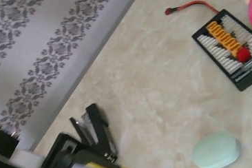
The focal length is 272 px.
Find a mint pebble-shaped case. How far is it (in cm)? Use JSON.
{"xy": [215, 151], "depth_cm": 33.8}
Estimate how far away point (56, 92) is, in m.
0.717
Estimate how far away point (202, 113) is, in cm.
40.5
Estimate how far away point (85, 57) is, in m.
0.725
